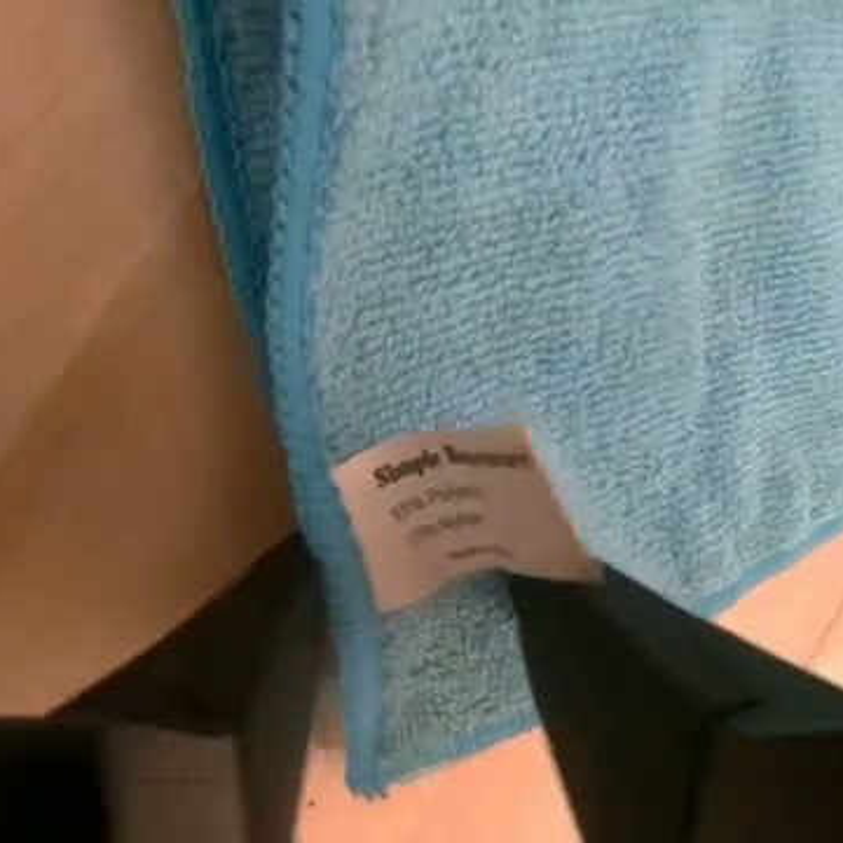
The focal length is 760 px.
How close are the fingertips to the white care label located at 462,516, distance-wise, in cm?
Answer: 2.0 centimeters
